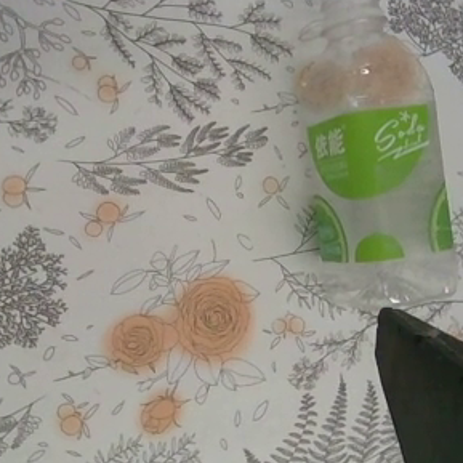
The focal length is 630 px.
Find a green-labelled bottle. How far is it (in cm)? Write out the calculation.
Location: (374, 175)
Opposite edges: (312, 153), (439, 138)
Size in the image = √((439 - 312)² + (153 - 138)²) = 128 px
Real size ≈ 6.1 cm
Depth = focal length × real size / size in the image = 630 × 6.1 / 128 = 30.0 cm
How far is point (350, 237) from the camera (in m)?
0.306
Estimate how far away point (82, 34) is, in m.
0.316
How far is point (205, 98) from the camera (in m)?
0.332
